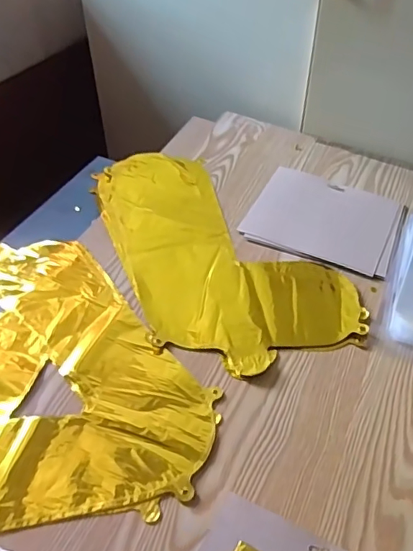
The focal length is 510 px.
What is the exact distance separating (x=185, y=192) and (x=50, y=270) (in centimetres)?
23.0

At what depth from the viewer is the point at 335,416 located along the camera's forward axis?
0.51m

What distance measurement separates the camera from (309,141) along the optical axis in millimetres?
884

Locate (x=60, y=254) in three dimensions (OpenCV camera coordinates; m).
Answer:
(-0.190, -0.026, 0.691)

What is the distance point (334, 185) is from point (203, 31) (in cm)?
59.2

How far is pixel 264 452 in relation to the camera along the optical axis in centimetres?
48.6

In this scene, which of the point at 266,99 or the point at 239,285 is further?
the point at 266,99

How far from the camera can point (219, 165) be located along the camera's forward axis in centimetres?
82.9

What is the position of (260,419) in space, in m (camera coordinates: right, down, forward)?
(0.056, 0.147, 0.513)

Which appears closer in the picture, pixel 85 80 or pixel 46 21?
pixel 46 21

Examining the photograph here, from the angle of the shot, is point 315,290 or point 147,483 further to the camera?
point 315,290

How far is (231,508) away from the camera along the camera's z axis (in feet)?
1.47

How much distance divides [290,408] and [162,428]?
0.13m

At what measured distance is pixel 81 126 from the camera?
4.418ft

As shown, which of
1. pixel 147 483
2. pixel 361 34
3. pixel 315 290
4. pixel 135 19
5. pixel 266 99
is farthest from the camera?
pixel 266 99

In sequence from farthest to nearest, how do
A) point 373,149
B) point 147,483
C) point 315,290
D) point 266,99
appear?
point 266,99
point 373,149
point 315,290
point 147,483

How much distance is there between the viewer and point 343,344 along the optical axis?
0.58 meters

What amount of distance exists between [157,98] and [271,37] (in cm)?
29.3

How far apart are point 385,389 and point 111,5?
0.94 meters

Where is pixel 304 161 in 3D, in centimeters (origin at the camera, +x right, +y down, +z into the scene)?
(16.1, -18.5, 83.8)

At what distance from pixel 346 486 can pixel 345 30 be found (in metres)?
0.63

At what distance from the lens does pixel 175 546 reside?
0.43m

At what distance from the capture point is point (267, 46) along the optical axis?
3.933 ft
